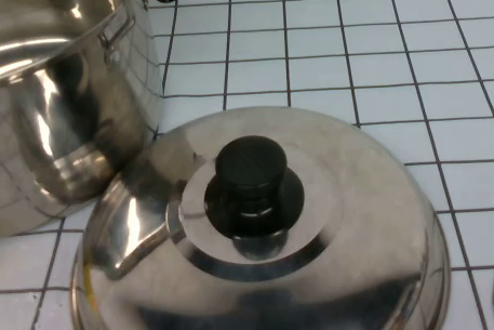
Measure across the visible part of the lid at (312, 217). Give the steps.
Real size ~ 20.4 cm
Endpoints: (89, 218), (434, 217)
Apparent size = sqrt((434 - 89)**2 + (218 - 217)**2) = 345 px
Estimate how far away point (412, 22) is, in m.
0.56
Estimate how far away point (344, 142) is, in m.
0.42
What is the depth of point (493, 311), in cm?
36.1
